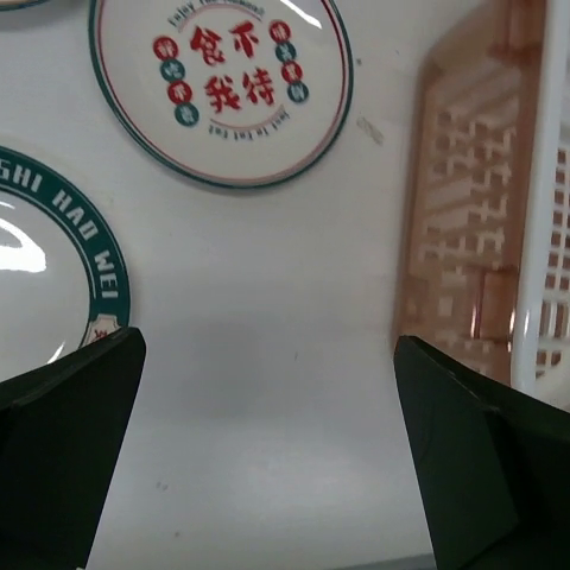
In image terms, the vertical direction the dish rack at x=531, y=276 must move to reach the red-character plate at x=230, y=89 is up.
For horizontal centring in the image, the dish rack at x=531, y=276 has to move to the left.
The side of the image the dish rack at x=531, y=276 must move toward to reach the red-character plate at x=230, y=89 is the left.
